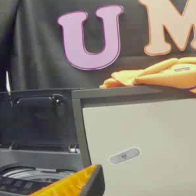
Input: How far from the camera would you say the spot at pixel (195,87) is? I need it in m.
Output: 0.32
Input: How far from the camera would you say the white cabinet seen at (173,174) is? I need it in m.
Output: 0.36
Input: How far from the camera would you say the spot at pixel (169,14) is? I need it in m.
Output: 0.78
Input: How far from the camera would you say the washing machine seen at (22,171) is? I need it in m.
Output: 0.66
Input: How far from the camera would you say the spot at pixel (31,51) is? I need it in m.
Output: 0.91
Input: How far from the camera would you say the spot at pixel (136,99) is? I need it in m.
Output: 0.35
